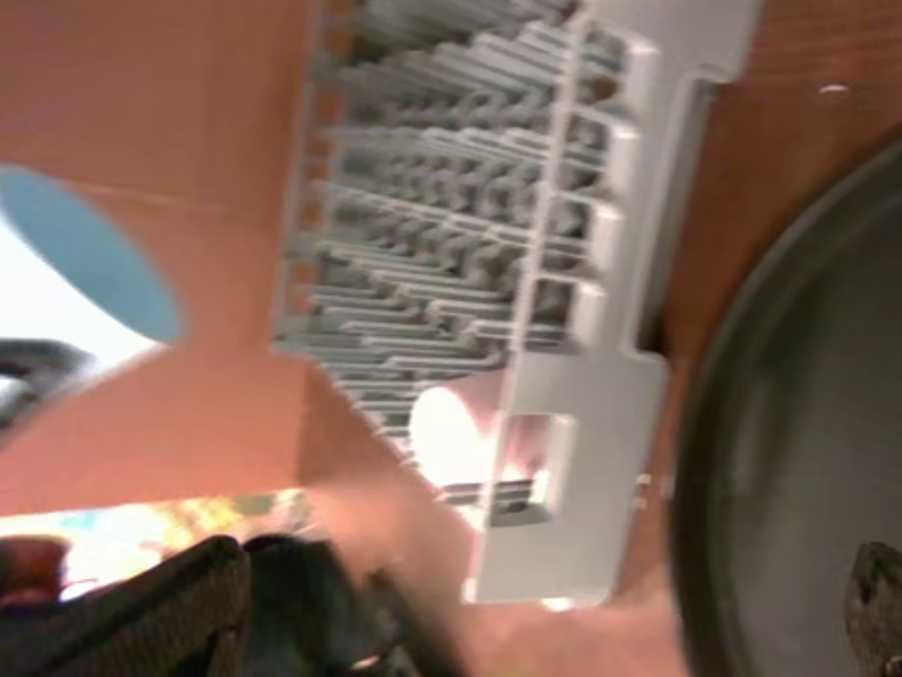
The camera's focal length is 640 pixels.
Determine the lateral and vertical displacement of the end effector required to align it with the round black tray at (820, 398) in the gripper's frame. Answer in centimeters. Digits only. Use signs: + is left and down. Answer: (-12.4, 7.2)
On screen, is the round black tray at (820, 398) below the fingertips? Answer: no
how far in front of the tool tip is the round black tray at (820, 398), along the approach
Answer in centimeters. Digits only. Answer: 17.8
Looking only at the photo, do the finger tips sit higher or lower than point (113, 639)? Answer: higher
